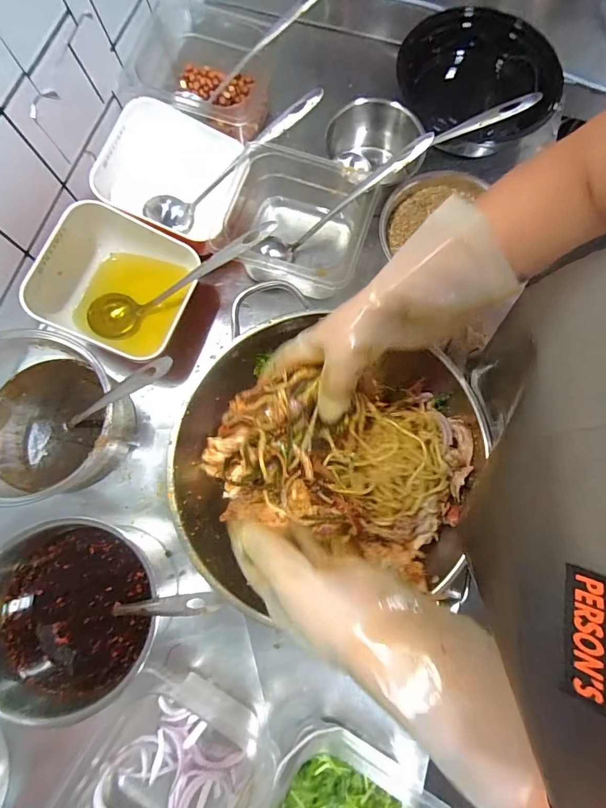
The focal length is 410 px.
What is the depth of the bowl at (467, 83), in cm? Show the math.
Opposite edges: (396, 80), (564, 80)
Real size across the view: about 24.3 cm
Size in the image = 564 - 396 = 168 px
Depth = focal length * real size / size in the image = 410 * 24.3 / 168 = 59.3 cm
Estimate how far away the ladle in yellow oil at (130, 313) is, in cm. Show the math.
Opposite edges: (86, 312), (274, 229)
Real size across the view: about 24.0 cm
Size in the image = sqrt((274 - 86)^2 + (312 - 229)^2) = 206 px
Depth = focal length * real size / size in the image = 410 * 24.0 / 206 = 47.8 cm
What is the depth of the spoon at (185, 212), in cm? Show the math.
Opposite edges: (143, 215), (324, 93)
Real size across the view: about 26.9 cm
Size in the image = sqrt((324 - 143)^2 + (215 - 93)^2) = 218 px
Depth = focal length * real size / size in the image = 410 * 26.9 / 218 = 50.6 cm
